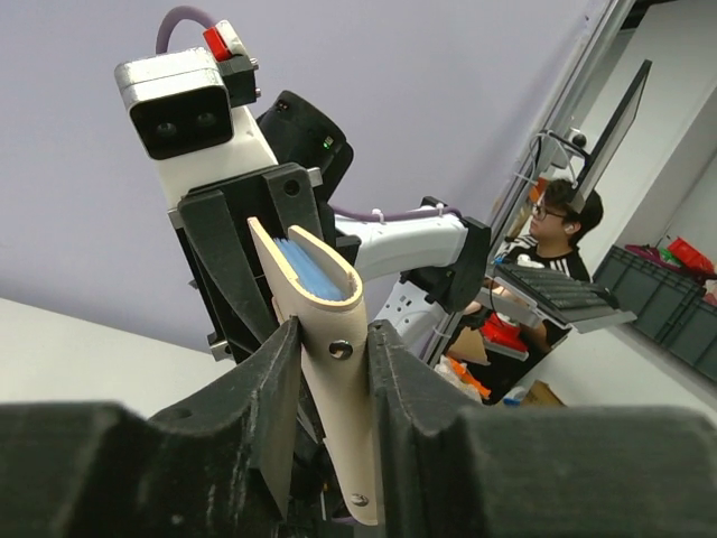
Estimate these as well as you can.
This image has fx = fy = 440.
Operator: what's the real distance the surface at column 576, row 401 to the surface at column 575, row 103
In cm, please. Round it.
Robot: 222
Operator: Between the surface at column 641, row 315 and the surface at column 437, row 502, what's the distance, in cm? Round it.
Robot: 267
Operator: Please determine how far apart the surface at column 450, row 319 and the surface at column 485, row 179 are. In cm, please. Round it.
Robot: 27
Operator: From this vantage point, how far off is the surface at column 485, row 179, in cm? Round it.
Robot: 79
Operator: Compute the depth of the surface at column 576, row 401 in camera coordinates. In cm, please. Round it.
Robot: 251
